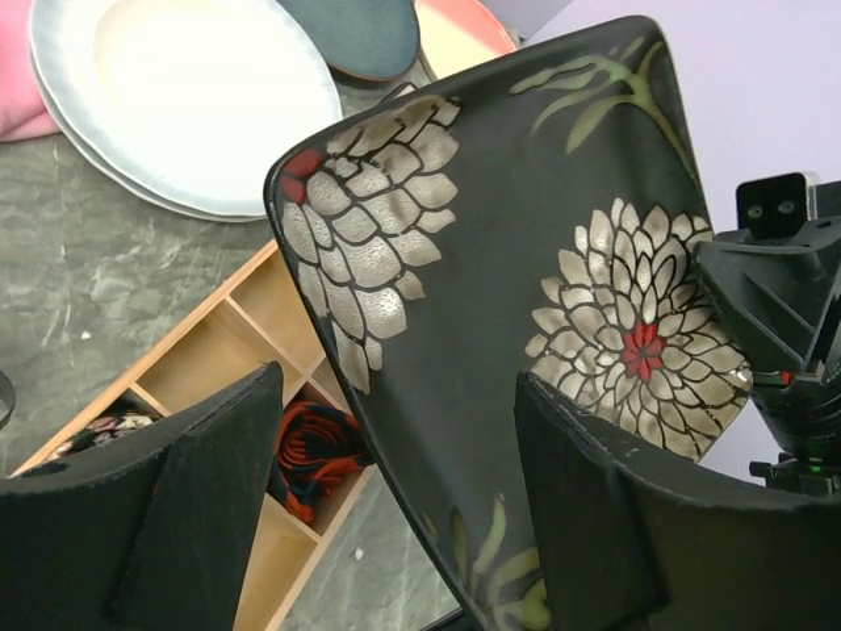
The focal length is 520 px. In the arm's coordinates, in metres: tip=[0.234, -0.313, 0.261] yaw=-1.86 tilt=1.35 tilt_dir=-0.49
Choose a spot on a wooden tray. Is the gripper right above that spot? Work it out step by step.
Wooden tray: at (220, 354)
Where the gripper would land: (372, 388)
Gap right in the picture ≈ 0.029 m, after correcting for the viewing angle (in raw pixels, the point is left of the landing spot)
Gap up in the picture ≈ 0.072 m
Picture right, in the arm's axes = (cos(yaw), sin(yaw)) = (cos(-1.86), sin(-1.86)) = (-0.285, -0.958)
Picture up, in the arm's axes = (-sin(yaw), cos(yaw)) = (0.958, -0.285)
Move = gap right × picture right + gap up × picture up = 0.029 × (-0.285, -0.958) + 0.072 × (0.958, -0.285) = (0.061, -0.048) m
Target = tip + move = (0.234, -0.313) + (0.061, -0.048) = (0.295, -0.361) m
Distance to move = √(0.061² + (-0.048)²) = 0.078 m
Lined up (within 0.02 m)? 0.078 ≥ 0.02, so no
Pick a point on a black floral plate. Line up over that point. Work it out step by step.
Black floral plate: at (501, 222)
Where the gripper would land: (372, 388)
Gap right in the picture ≈ 0.039 m
Gap up in the picture ≈ 0.066 m
Picture right, in the arm's axes = (cos(yaw), sin(yaw)) = (cos(-1.86), sin(-1.86)) = (-0.285, -0.958)
Picture up, in the arm's axes = (-sin(yaw), cos(yaw)) = (0.958, -0.285)
Move = gap right × picture right + gap up × picture up = 0.039 × (-0.285, -0.958) + 0.066 × (0.958, -0.285) = (0.052, -0.056) m
Target = tip + move = (0.234, -0.313) + (0.052, -0.056) = (0.286, -0.369) m
Distance to move = √(0.052² + (-0.056)²) = 0.076 m
Already lined up (within 0.02 m)? 0.076 ≥ 0.02, so no
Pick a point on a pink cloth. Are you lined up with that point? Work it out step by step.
Pink cloth: at (24, 118)
Where the gripper would land: (372, 388)
Gap right in the picture ≈ -0.116 m
Gap up in the picture ≈ 0.190 m
Picture right, in the arm's axes = (cos(yaw), sin(yaw)) = (cos(-1.86), sin(-1.86)) = (-0.285, -0.958)
Picture up, in the arm's axes = (-sin(yaw), cos(yaw)) = (0.958, -0.285)
Move = gap right × picture right + gap up × picture up = -0.116 × (-0.285, -0.958) + 0.190 × (0.958, -0.285) = (0.215, 0.057) m
Target = tip + move = (0.234, -0.313) + (0.215, 0.057) = (0.449, -0.256) m
Distance to move = √(0.215² + 0.057²) = 0.222 m
Lined up (within 0.02 m)? 0.222 ≥ 0.02, so no
